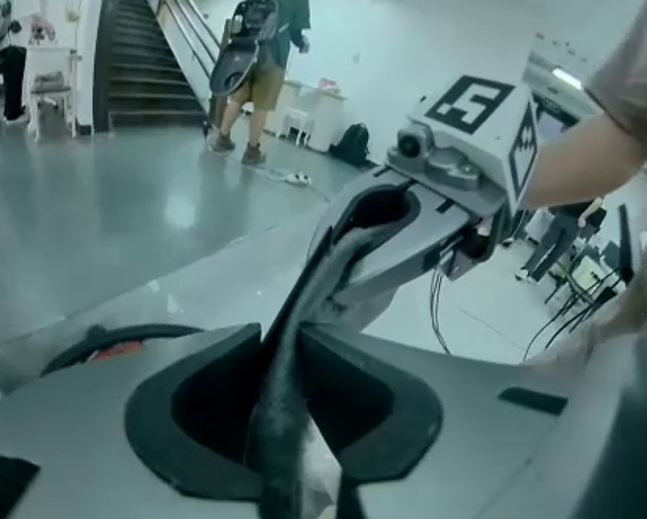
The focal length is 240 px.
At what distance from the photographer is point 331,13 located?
6.850ft

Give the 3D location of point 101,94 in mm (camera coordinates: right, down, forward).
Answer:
(-1724, -1251, 1041)

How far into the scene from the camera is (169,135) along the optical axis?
1.65 m

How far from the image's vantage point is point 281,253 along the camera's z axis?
1126 millimetres

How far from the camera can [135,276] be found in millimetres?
654

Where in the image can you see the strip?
(289, 403)

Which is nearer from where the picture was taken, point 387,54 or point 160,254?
point 160,254

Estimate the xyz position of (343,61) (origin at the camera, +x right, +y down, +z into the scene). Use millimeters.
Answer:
(375, -2454, 2384)

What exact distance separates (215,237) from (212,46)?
8.781 ft

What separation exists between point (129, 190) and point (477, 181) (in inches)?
54.82

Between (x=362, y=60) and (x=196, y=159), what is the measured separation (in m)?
2.40

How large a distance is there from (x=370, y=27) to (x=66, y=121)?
3485mm

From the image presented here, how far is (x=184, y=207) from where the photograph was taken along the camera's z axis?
1019 mm

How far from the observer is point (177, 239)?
85.7 centimetres

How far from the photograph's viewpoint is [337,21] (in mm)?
2128

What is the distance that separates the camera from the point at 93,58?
815 millimetres

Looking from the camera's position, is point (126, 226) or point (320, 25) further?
point (320, 25)

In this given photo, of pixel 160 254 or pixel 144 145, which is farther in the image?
pixel 144 145
